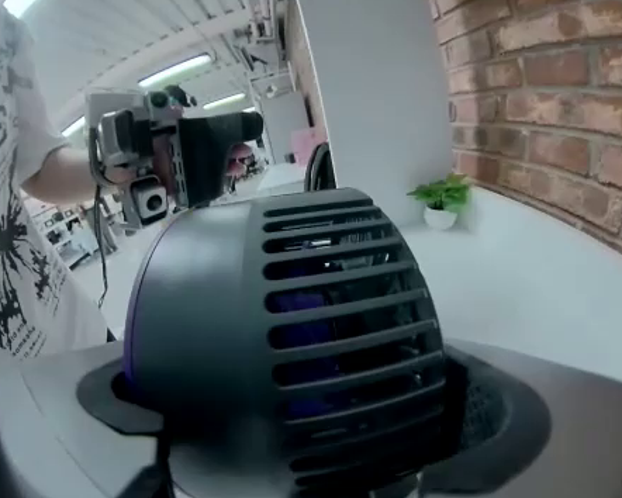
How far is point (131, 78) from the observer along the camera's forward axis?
2.126 meters

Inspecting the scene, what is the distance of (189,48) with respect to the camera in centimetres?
206.1

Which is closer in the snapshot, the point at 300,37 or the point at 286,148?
the point at 300,37

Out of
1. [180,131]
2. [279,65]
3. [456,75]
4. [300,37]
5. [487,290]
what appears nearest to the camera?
[180,131]

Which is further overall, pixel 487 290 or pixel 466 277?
pixel 466 277

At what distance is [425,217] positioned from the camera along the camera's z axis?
403 millimetres

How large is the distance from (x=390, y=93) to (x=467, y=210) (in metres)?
0.253

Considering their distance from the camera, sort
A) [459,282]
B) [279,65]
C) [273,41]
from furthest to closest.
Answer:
1. [279,65]
2. [273,41]
3. [459,282]

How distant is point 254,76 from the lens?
2438mm

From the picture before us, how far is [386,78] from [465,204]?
263 mm

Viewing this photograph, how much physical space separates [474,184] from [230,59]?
426.7 centimetres

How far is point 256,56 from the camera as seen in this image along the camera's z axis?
2.667 meters

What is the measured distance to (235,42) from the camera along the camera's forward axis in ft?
8.036

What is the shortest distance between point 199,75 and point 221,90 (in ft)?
1.719

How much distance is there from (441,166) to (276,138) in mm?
2392

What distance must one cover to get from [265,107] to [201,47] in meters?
1.722

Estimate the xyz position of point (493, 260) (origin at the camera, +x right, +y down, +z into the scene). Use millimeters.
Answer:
(293, 25, 288)

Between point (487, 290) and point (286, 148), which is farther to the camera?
point (286, 148)

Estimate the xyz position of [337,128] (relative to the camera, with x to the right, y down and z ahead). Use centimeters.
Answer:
(4.7, -20.7, 33.4)

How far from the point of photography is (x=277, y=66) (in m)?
2.859

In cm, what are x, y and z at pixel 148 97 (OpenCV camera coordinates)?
(-16.5, -15.1, 15.0)

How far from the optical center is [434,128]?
1.124 ft

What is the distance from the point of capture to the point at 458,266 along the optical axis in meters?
0.309
